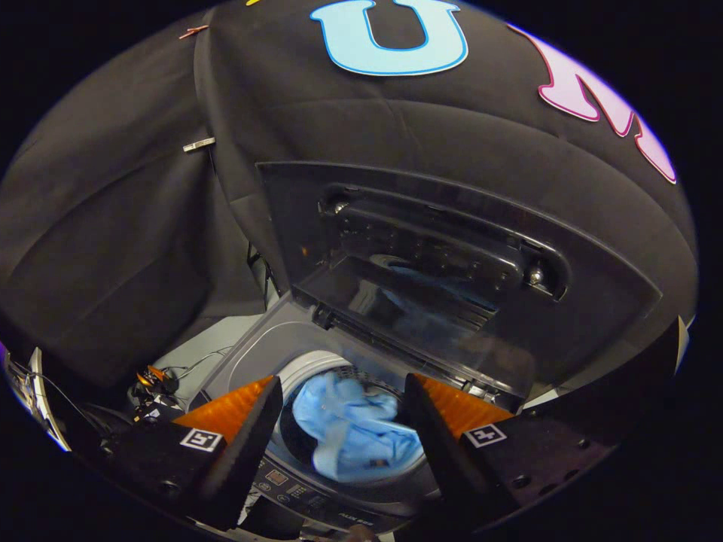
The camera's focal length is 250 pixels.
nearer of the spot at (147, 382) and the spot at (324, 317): the spot at (324, 317)
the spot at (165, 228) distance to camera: 65.8 centimetres
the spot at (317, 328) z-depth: 32.7 centimetres
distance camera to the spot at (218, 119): 55.0 centimetres
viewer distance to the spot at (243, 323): 104.2 centimetres
